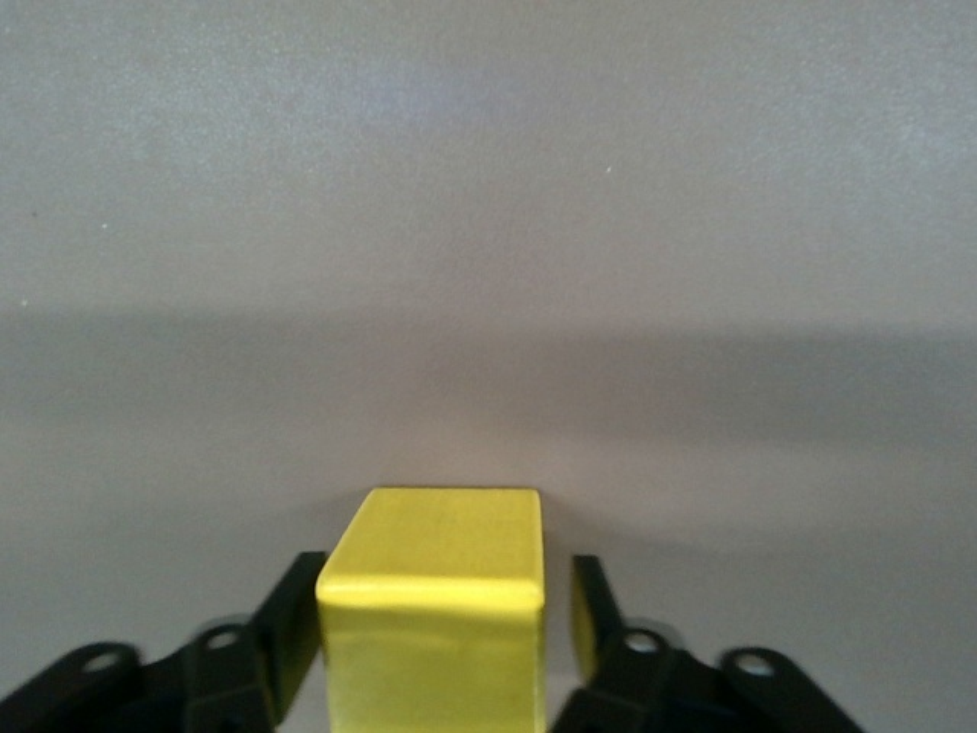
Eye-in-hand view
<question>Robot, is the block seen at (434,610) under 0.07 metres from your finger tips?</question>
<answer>Yes</answer>
